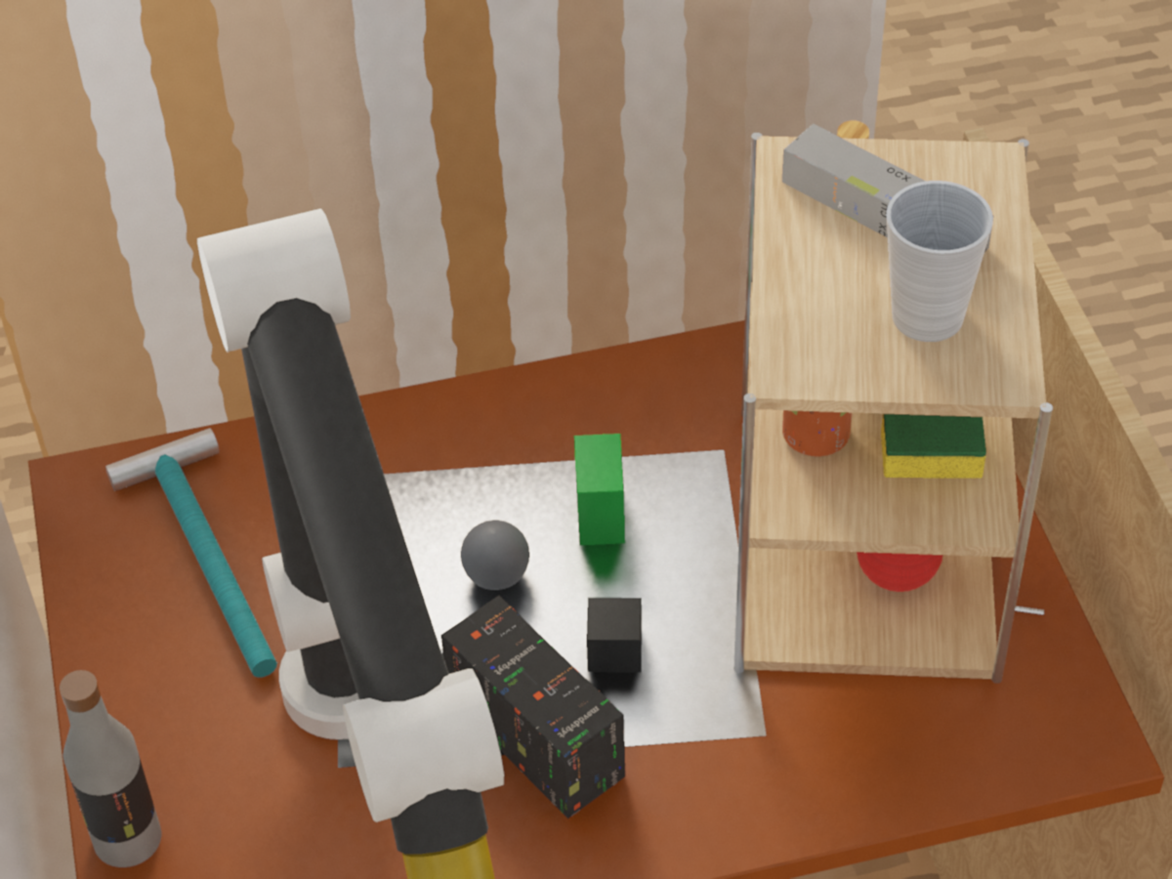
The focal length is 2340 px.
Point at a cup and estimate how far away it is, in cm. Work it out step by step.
Position in the image: (929, 274)
Edge pixels: (940, 181), (940, 340)
Apparent span = 340 - 181 = 159 px
True span ≈ 13.0 cm
Depth = focal length × true span / apparent span = 2340 × 13.0 / 159 = 191.3 cm
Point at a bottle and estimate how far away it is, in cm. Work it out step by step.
Position in the image: (107, 776)
Edge pixels: (70, 779), (138, 756)
Apparent span = √((138 - 70)² + (779 - 756)²) = 72 px
True span ≈ 5.9 cm
Depth = focal length × true span / apparent span = 2340 × 5.9 / 72 = 191.8 cm
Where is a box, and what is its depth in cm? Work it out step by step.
Position in the image: (540, 706)
Edge pixels: (455, 625), (614, 784)
Apparent span = √((614 - 455)² + (784 - 625)²) = 225 px
True span ≈ 19.9 cm
Depth = focal length × true span / apparent span = 2340 × 19.9 / 225 = 207.0 cm
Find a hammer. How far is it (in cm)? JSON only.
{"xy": [199, 534], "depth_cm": 225.4}
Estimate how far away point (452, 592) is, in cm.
223.1
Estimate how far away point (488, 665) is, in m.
2.053
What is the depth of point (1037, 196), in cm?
388.1
